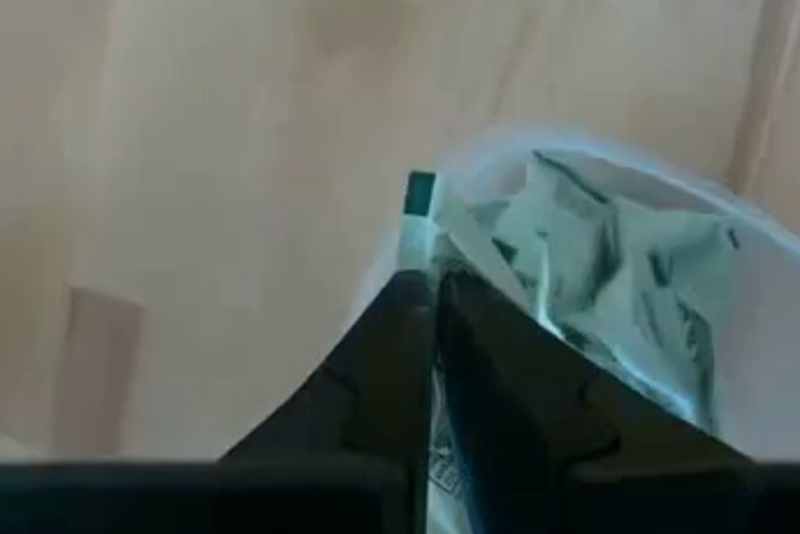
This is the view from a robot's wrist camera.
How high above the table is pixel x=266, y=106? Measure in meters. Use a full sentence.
Measured up from the table, pixel x=266, y=106 is at 0.000 metres.
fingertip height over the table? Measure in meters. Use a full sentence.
The fingertips are 0.085 metres off the table.
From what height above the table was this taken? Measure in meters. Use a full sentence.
The lens's height over the table is 0.190 metres.
